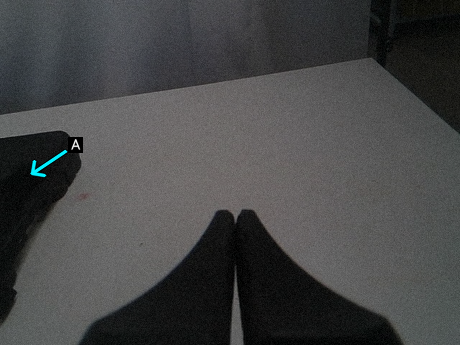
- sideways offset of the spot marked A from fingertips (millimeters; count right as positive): -226
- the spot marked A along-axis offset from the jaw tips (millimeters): 284
